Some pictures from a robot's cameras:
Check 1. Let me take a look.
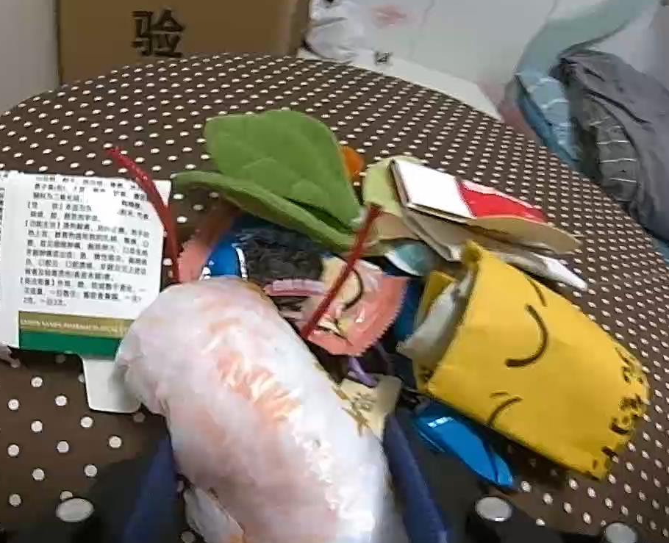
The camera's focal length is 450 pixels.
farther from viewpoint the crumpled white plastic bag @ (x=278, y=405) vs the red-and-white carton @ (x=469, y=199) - The red-and-white carton
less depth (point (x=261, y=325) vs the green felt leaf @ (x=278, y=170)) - Point (x=261, y=325)
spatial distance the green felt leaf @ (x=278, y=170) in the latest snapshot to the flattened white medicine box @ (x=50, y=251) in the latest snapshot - 9.2 cm
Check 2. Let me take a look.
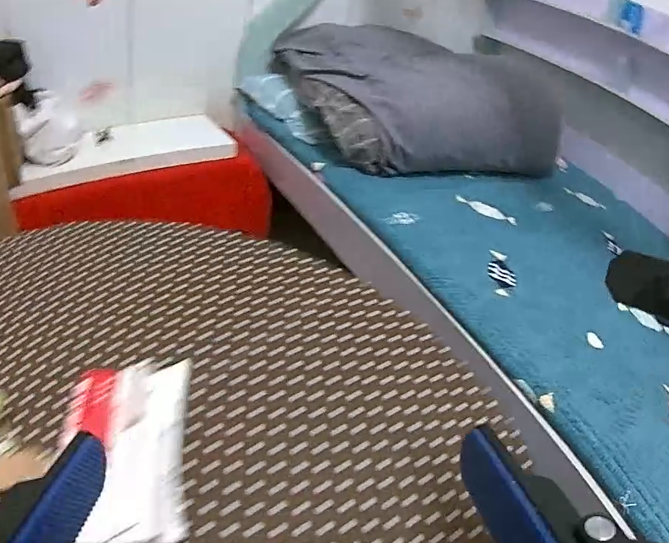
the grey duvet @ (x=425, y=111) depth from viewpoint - 115.1 cm
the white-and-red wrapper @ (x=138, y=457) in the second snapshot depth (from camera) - 19.1 cm
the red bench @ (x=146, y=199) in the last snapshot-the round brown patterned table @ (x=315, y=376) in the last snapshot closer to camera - The round brown patterned table
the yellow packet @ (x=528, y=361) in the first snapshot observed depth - 12.7 cm
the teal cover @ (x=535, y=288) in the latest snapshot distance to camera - 91.6 cm
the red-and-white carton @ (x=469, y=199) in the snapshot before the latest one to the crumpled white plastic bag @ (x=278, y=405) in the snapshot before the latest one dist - 16.7 cm
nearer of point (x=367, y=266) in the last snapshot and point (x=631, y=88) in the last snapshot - Point (x=367, y=266) in the last snapshot
